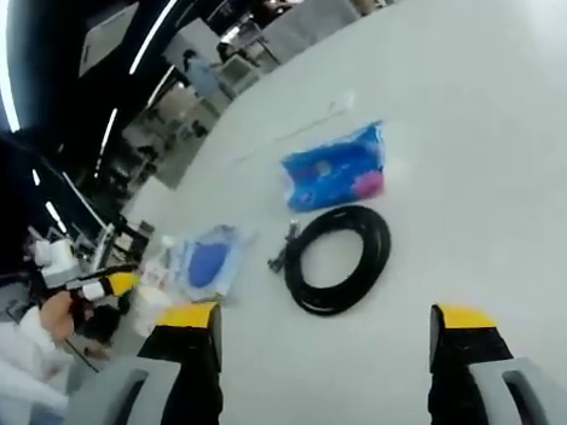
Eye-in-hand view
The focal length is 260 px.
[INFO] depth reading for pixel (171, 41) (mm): 3906
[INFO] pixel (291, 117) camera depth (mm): 502
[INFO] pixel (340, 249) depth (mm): 237
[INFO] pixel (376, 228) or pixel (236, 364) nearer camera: pixel (376, 228)
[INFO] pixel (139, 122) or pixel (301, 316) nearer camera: pixel (301, 316)
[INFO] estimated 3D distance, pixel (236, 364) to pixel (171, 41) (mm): 5555
